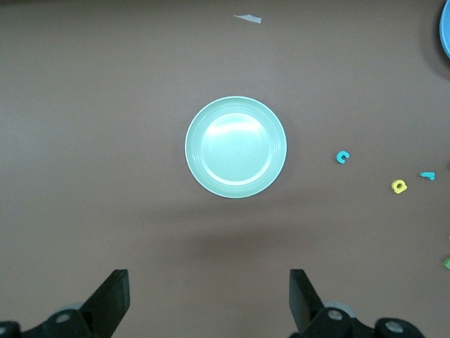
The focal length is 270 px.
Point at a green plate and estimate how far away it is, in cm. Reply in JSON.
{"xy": [235, 146], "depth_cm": 55.1}
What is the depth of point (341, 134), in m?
0.550
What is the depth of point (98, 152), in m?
0.562
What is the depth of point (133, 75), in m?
0.547
